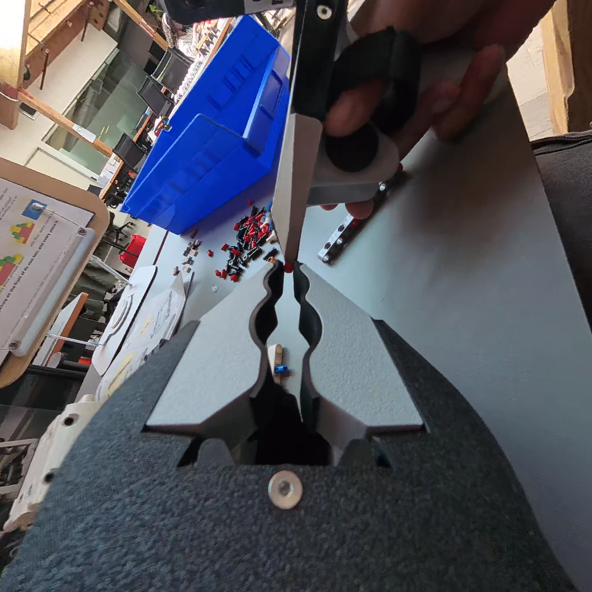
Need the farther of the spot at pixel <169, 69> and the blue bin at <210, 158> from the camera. The spot at pixel <169, 69>.
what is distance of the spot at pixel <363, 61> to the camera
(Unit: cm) 12 centimeters.
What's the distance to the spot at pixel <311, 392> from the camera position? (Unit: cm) 7 centimeters.
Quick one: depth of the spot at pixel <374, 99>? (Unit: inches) 5 inches.
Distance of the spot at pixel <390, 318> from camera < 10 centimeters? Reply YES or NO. NO.
